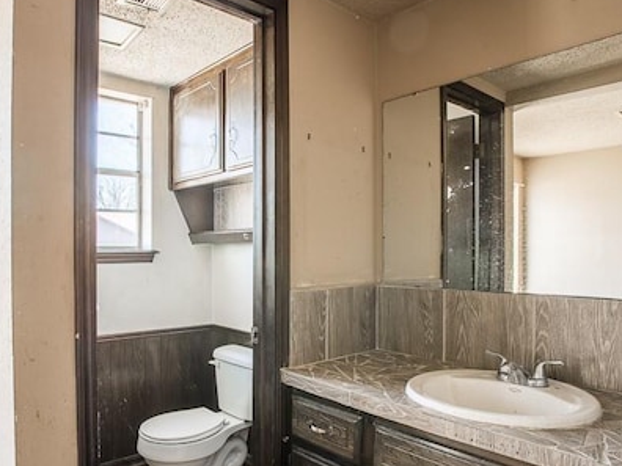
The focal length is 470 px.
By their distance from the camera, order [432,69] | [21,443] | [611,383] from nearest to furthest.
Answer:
[21,443] < [611,383] < [432,69]

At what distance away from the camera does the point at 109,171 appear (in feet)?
9.34

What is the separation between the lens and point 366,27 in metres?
2.23

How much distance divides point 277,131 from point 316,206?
0.35 meters

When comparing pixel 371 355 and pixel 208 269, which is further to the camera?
pixel 208 269

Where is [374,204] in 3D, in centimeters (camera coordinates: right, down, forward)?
(28, -12, 223)

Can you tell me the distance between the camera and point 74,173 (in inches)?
50.5

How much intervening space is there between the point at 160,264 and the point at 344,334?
1.41 meters

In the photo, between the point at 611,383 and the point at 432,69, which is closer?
the point at 611,383

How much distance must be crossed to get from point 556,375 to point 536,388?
0.61 feet

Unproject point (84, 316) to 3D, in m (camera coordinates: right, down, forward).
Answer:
(-0.66, 0.24, 1.28)

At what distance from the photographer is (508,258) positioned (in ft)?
6.11

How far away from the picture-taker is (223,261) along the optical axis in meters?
3.01

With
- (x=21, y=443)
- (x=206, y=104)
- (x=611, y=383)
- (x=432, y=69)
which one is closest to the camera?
(x=21, y=443)

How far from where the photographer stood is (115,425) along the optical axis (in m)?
2.62

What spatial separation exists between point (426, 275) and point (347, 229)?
0.38m

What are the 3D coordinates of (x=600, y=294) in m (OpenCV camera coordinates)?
(0.92, 0.20, 1.65)

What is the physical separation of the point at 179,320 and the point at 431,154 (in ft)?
6.00

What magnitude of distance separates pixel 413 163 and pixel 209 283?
160 cm

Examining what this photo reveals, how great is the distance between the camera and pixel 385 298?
216 centimetres

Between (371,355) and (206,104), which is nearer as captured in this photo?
(371,355)

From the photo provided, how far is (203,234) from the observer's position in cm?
289

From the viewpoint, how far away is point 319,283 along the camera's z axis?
6.46ft
